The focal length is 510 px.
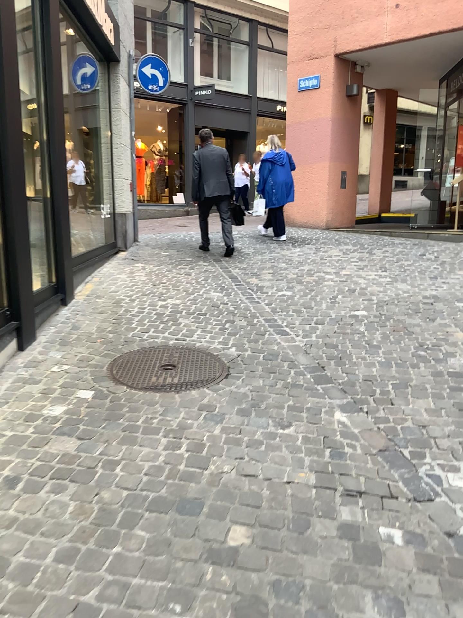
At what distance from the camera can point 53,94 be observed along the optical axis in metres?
4.10

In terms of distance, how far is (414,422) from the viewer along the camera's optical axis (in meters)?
2.67

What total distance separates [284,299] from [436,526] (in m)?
3.07

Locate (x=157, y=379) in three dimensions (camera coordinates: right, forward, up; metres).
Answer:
(-0.44, 3.08, -0.46)

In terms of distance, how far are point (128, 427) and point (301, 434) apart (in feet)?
2.79

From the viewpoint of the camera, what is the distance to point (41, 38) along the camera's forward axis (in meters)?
3.98

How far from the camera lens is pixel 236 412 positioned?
2.72m

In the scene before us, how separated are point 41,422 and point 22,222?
4.62 feet

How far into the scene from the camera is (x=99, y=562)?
1662mm

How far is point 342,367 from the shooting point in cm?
336

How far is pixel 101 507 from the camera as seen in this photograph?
1918mm

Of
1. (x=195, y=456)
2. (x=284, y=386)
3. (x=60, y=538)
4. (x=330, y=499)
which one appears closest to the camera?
(x=60, y=538)

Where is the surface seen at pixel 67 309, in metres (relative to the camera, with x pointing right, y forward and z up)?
(-1.35, 4.27, -0.06)

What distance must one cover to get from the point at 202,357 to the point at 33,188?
1.96 meters

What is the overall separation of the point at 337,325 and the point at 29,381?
2.36 meters

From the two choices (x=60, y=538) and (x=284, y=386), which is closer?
(x=60, y=538)

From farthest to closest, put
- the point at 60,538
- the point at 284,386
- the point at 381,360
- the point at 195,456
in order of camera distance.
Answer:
the point at 381,360 > the point at 284,386 > the point at 195,456 > the point at 60,538

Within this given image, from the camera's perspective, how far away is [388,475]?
222 cm

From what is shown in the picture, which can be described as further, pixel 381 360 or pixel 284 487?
pixel 381 360

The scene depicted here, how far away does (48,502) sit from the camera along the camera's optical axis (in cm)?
194

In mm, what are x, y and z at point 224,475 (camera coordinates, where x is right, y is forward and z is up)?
(-26, 2160, -728)

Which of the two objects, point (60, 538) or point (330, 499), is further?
point (330, 499)

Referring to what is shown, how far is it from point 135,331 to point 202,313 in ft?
2.21
